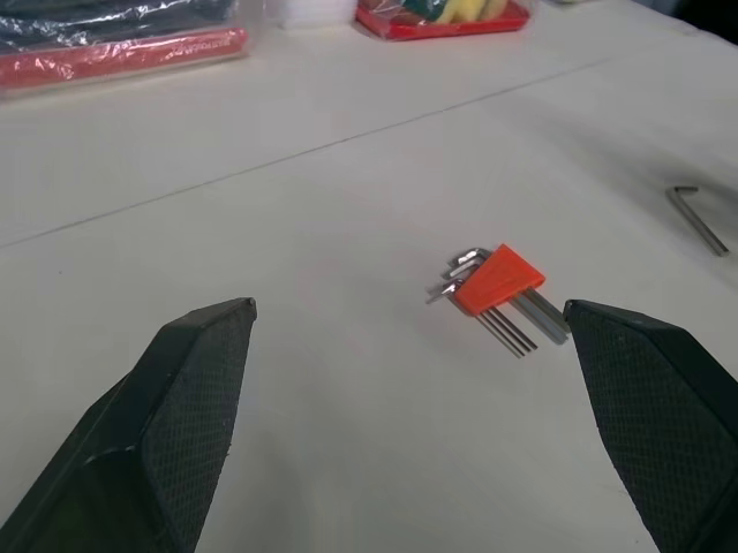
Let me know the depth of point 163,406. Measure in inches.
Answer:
2.4 inches
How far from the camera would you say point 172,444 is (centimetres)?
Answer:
6.3 centimetres
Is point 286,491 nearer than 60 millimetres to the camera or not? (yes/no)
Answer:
no
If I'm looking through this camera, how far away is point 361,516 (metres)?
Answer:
0.138 metres
